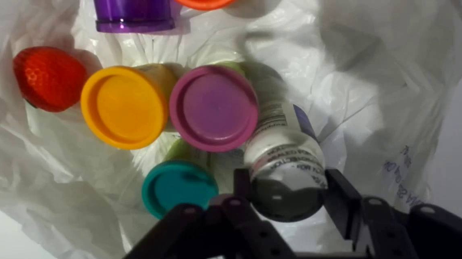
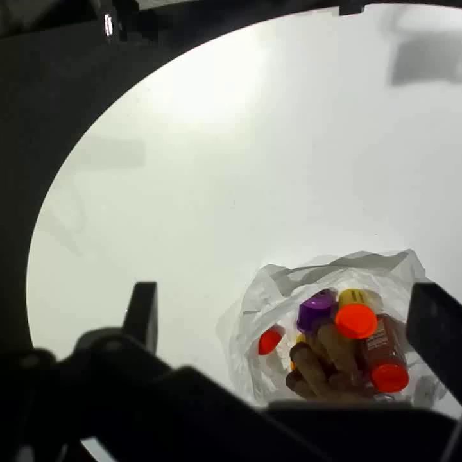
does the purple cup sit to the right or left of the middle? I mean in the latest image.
Right
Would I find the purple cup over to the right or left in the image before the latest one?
Left
